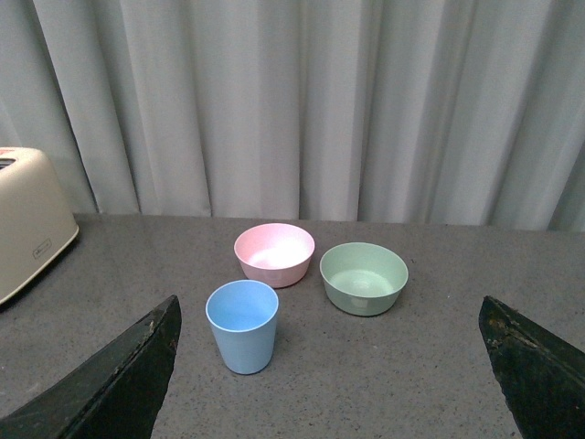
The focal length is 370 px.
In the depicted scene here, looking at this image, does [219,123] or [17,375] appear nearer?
[17,375]

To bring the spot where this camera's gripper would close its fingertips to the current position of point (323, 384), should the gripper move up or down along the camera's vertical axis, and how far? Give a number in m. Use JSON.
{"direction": "down", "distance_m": 0.152}

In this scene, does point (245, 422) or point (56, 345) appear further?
point (56, 345)

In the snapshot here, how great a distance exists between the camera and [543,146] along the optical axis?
630mm

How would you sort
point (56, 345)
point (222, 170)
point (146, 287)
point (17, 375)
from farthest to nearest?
point (222, 170) → point (146, 287) → point (56, 345) → point (17, 375)

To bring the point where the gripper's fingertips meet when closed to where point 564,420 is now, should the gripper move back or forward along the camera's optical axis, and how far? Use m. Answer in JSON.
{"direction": "back", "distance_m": 0.028}

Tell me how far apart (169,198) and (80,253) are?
17.8cm

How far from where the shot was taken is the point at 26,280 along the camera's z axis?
1.707 feet

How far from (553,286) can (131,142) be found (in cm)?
72.9

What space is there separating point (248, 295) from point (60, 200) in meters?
0.377

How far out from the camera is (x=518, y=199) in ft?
2.284

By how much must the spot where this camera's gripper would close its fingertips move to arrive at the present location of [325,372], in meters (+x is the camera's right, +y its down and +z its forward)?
(0.029, 0.144, 0.306)

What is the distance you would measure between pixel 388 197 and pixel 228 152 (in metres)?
0.314

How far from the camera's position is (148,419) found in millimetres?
83

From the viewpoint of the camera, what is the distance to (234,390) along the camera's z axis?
1.269ft

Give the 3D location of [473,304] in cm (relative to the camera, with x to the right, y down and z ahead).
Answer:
(25.1, 11.1, 50.2)

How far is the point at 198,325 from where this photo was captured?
468 millimetres

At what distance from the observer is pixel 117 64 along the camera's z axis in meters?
0.583

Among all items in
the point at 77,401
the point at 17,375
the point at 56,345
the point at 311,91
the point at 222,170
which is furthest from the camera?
the point at 222,170

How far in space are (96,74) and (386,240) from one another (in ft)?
1.797

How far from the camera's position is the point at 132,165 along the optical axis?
0.679 m

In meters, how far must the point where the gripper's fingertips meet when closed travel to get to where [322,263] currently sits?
0.413

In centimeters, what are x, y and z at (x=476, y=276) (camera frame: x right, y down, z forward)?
(28.1, 8.1, 55.3)

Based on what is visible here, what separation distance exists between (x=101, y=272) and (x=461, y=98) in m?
0.656

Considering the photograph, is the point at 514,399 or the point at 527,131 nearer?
the point at 514,399

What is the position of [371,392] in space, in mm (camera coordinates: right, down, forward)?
(83, 179, 384)

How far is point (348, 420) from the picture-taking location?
35.9 centimetres
